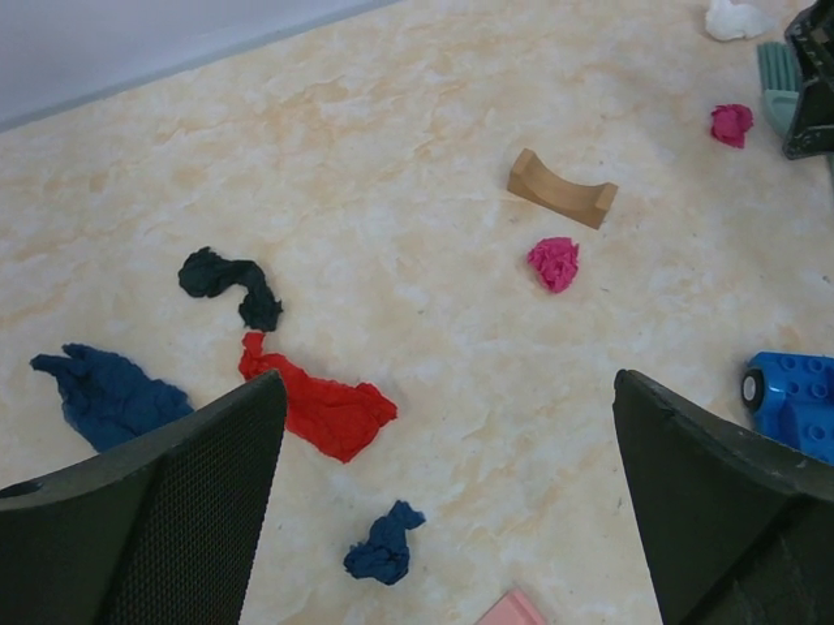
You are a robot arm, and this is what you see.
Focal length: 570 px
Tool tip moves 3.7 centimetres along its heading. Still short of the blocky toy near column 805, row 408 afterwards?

yes

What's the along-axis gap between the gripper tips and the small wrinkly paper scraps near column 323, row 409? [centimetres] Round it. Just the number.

10

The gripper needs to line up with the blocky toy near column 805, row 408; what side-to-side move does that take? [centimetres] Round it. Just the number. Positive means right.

21

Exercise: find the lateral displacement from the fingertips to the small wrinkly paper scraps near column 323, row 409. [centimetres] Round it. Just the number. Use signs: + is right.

-8

